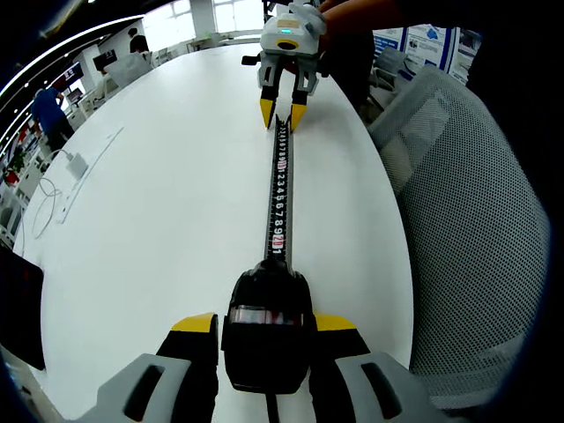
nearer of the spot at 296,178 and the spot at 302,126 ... spot at 296,178
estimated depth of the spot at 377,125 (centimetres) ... 27.5
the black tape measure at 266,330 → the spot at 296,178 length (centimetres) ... 18.5
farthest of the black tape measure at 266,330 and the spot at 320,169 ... spot at 320,169
